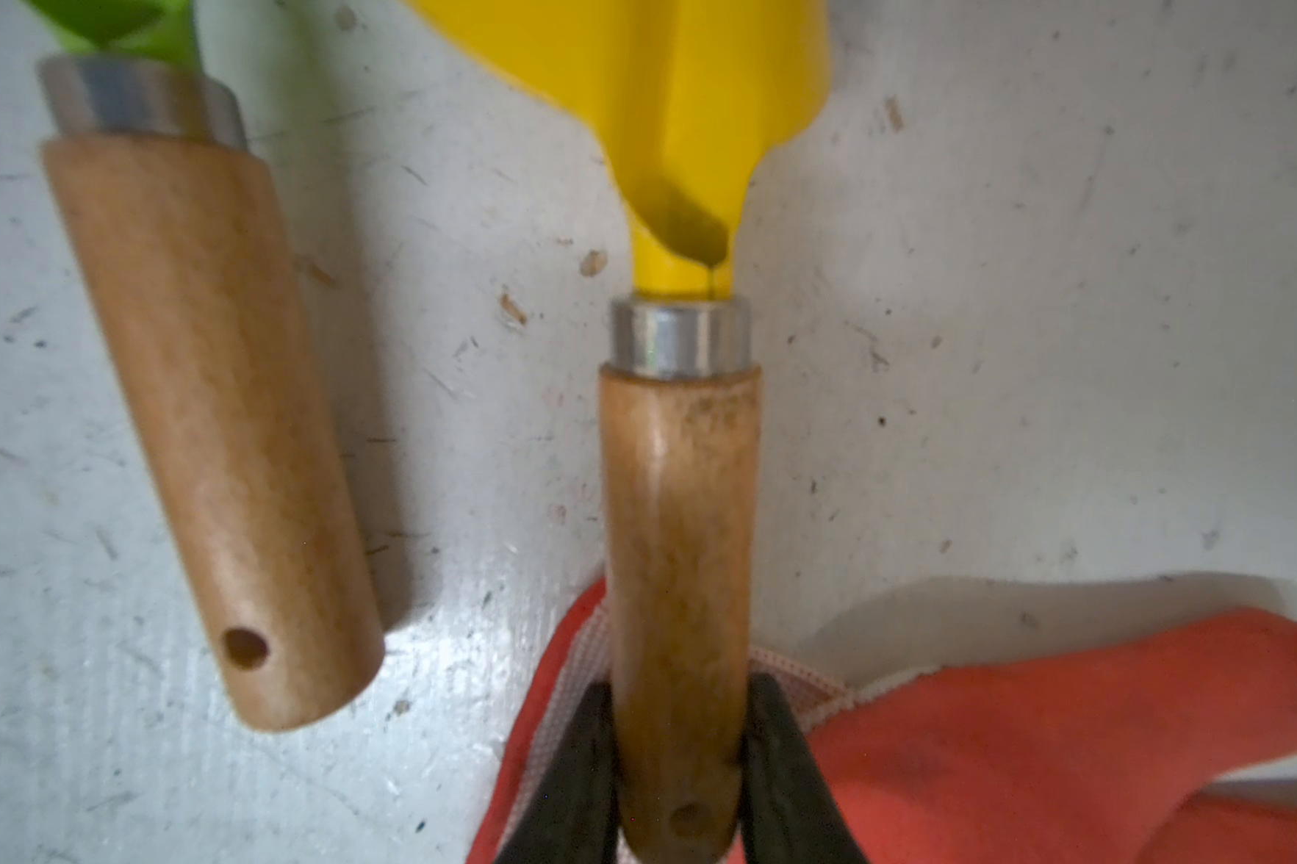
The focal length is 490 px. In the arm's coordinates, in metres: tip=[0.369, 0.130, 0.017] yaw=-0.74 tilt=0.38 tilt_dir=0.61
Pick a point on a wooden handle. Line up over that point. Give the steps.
Wooden handle: at (206, 427)
Where the gripper would land: (673, 712)
Error right in the picture ~ -0.066 m
Error up in the picture ~ 0.053 m
Picture right, in the arm's axes = (cos(yaw), sin(yaw)) = (cos(-0.74), sin(-0.74)) = (0.738, -0.674)
Picture up, in the arm's axes = (-sin(yaw), cos(yaw)) = (0.674, 0.738)
Move = error right * picture right + error up * picture up = -0.066 * (0.738, -0.674) + 0.053 * (0.674, 0.738) = (-0.013, 0.084) m
Target = tip + move = (0.369, 0.130) + (-0.013, 0.084) = (0.356, 0.214) m
Distance to move = sqrt((-0.013)**2 + 0.084**2) = 0.085 m
Lined up to begin with (within 0.02 m)? 0.085 >= 0.02, so no
